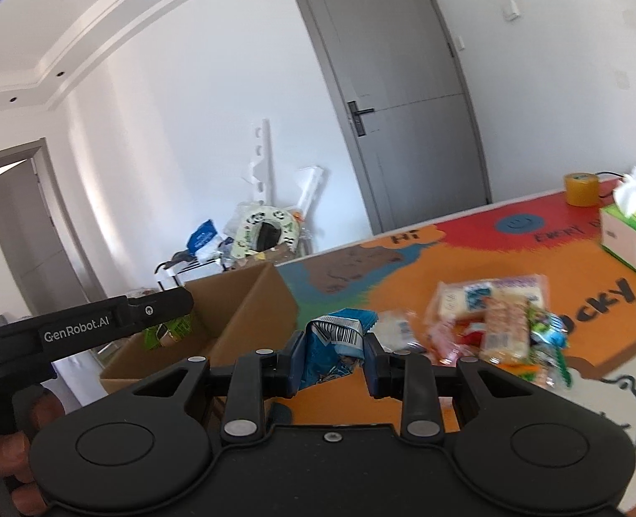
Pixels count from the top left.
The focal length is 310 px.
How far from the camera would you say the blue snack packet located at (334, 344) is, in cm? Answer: 12.9
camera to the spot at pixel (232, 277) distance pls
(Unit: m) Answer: 0.388
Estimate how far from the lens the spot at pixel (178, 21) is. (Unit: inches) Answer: 60.9
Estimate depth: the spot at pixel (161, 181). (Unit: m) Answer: 2.040
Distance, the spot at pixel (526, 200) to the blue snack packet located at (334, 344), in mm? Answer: 600
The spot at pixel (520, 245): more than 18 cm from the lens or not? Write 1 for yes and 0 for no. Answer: 1
